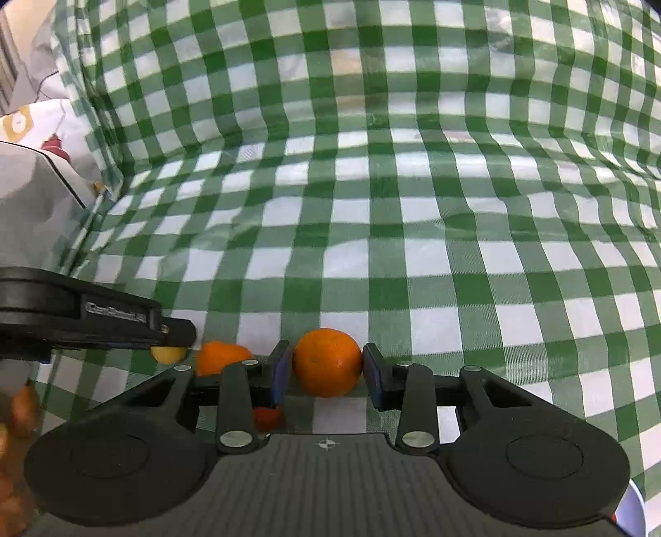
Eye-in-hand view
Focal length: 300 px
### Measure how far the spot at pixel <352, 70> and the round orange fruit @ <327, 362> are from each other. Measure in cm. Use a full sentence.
The round orange fruit @ <327, 362> lies at a distance from the spot at pixel <352, 70> of about 31.5 cm.

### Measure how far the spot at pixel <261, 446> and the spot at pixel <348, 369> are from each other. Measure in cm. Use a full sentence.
The spot at pixel <348, 369> lies at a distance from the spot at pixel <261, 446> of about 8.2 cm.

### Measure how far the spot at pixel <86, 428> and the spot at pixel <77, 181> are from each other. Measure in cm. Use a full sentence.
The spot at pixel <77, 181> lies at a distance from the spot at pixel <86, 428> of about 40.6 cm.

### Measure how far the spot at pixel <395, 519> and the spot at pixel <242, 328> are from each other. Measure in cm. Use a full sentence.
The spot at pixel <242, 328> lies at a distance from the spot at pixel <395, 519> of about 19.4 cm.

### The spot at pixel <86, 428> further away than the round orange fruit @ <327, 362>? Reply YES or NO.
NO

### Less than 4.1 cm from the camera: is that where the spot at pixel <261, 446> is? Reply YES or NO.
NO

